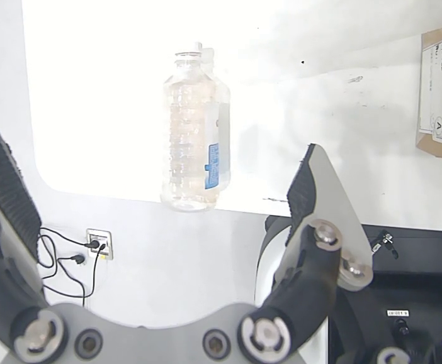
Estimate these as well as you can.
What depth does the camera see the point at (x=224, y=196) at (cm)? 37.7 cm.
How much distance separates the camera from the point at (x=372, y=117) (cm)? 32.3 cm.
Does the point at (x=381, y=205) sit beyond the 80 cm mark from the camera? No.
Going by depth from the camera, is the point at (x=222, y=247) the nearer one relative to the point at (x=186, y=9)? No.
